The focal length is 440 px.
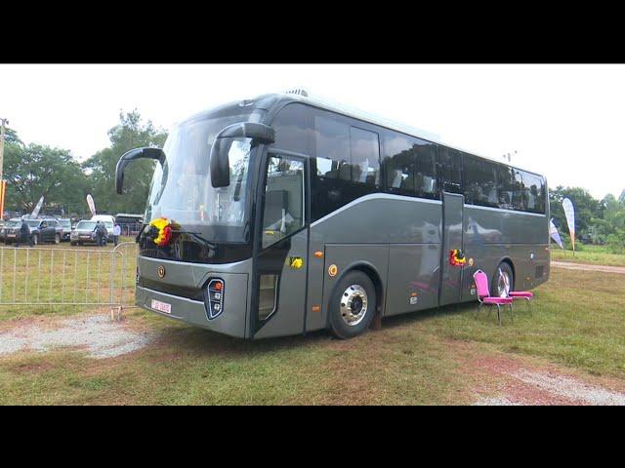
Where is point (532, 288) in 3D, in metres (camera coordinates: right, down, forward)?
(5.95, 1.46, 11.94)

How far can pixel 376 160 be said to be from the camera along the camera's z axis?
7.14 metres

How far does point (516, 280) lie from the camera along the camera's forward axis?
11148mm

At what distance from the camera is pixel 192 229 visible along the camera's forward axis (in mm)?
5523

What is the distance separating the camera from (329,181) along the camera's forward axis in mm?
6312

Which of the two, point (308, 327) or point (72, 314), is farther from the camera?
point (72, 314)

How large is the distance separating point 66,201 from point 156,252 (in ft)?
170

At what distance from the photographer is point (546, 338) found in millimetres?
7164

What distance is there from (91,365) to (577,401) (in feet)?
18.1

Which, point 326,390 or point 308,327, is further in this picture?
point 308,327

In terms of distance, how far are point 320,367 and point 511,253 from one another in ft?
23.8

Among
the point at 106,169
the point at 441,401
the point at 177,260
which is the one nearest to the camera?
the point at 441,401

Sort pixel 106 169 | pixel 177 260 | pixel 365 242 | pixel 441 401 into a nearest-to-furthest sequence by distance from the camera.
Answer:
pixel 441 401 < pixel 177 260 < pixel 365 242 < pixel 106 169

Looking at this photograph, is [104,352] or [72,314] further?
[72,314]

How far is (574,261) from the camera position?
90.7 feet

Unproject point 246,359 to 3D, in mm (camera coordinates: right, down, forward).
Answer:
(-843, 1604, 5648)

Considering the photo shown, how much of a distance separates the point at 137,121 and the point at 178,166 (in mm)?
44225

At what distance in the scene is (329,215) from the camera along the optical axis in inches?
247

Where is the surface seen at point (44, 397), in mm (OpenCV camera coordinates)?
(-2603, 1588, 4289)

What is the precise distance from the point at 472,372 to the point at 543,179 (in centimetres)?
891

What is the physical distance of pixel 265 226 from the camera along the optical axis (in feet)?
18.0

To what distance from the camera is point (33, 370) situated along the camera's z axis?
16.7 feet

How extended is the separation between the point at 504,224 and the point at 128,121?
43658mm
